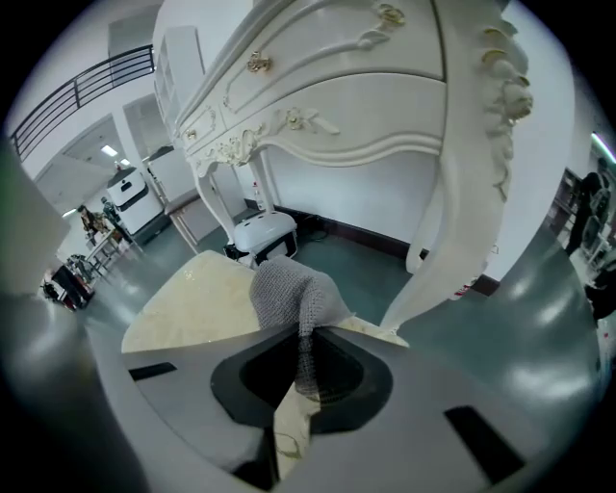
[INFO] range to the spot at (293, 204): 38.2 in
[INFO] range the cloth at pixel (288, 288) to the spot at (293, 225): 23.8 in
[INFO] the spot at (244, 179) distance to camera: 46.4 in
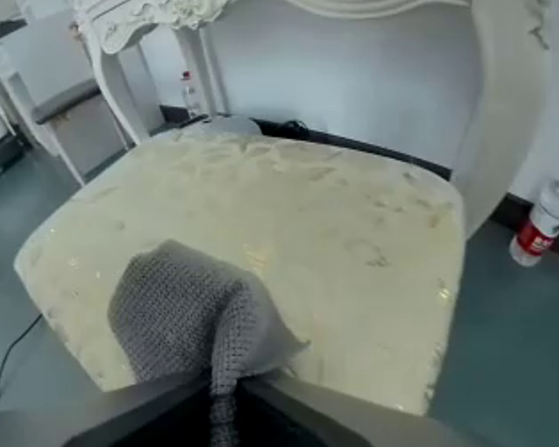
[INFO] range to the spot at (226, 84): 40.1 in
[INFO] range the spot at (193, 390) to the spot at (401, 116): 33.0 in
[INFO] the spot at (273, 396) distance to camera: 3.3 in
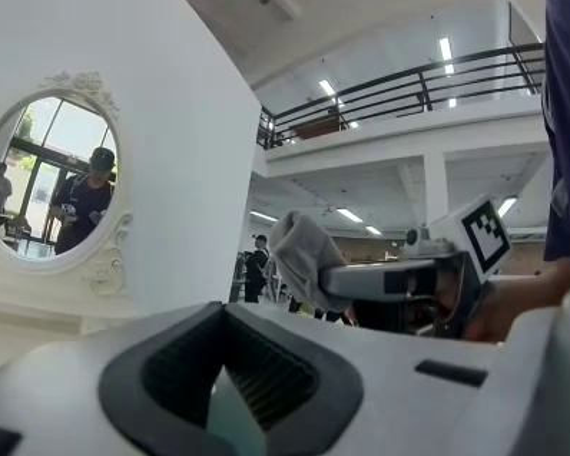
[INFO] range to the spot at (219, 112): 37.7 in
[INFO] range the spot at (161, 264) to the spot at (305, 10): 225.0 in
[INFO] the spot at (404, 185) distance to camera: 132.8 in
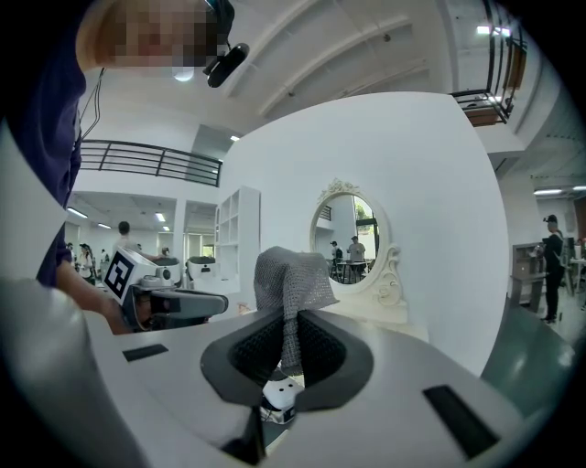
[INFO] range to the spot at (302, 175): 42.4 in
[INFO] range the cloth at pixel (291, 275) to the spot at (204, 125): 203.6 in
[INFO] the spot at (393, 218) distance to camera: 23.9 in
